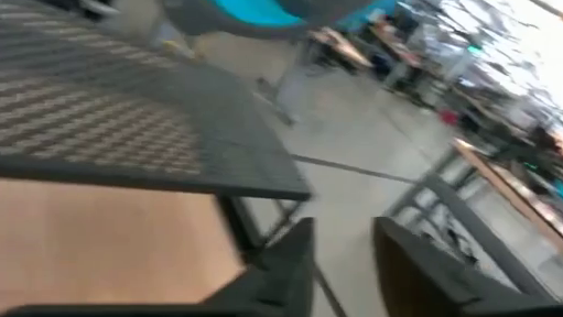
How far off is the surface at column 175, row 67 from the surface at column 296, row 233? 35.2 cm.
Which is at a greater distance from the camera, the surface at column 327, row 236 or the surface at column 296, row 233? The surface at column 327, row 236.
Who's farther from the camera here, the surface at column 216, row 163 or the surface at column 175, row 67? The surface at column 175, row 67.
